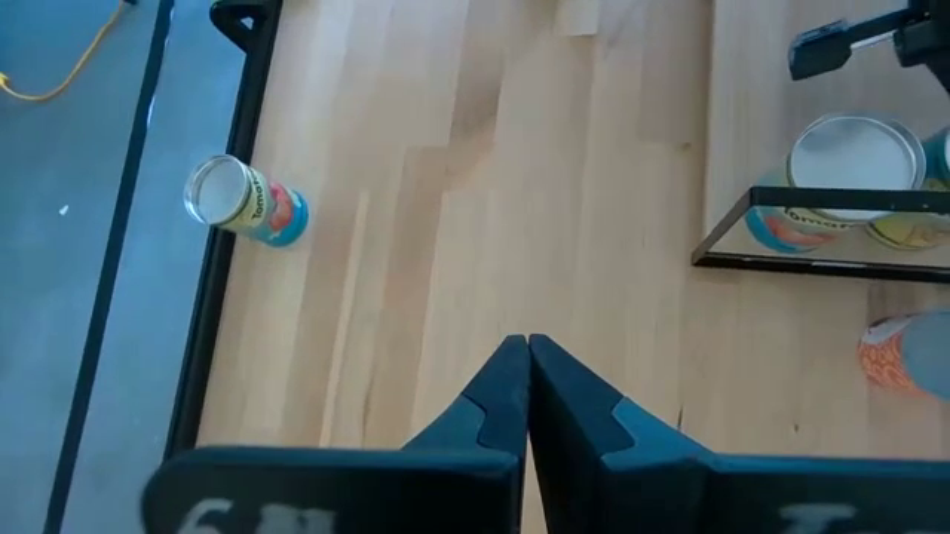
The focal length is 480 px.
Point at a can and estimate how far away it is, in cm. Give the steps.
Pixel: (235, 200)
Edge pixels: (236, 232), (257, 171)
Size in pixels = sqrt((257 - 236)^2 + (232 - 171)^2) = 65 px
Actual size: about 6.1 cm
Distance = focal length * actual size / size in pixels = 480 * 6.1 / 65 = 45.0 cm
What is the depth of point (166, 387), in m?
1.518
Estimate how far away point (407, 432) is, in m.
0.460
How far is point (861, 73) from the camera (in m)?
0.375
